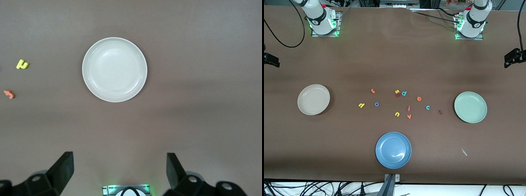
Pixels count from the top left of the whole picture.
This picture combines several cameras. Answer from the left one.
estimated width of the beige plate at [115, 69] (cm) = 19.9
